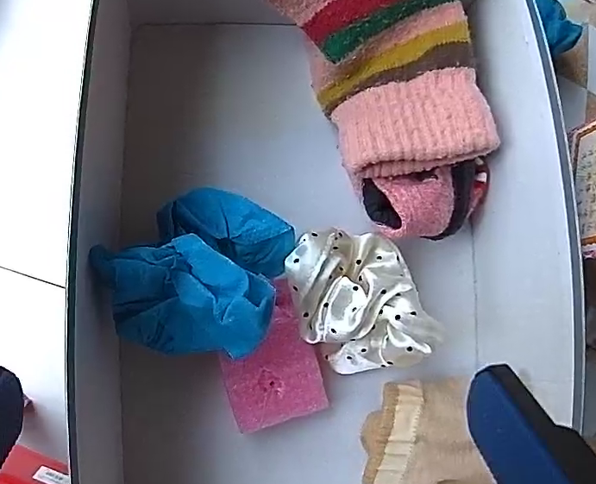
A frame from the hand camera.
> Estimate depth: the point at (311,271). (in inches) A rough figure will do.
9 in
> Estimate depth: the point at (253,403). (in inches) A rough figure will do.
10 in
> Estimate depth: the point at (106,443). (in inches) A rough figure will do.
8 in
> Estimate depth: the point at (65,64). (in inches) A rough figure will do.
32 in
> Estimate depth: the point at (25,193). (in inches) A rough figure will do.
31 in
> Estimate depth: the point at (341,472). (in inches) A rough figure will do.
10 in
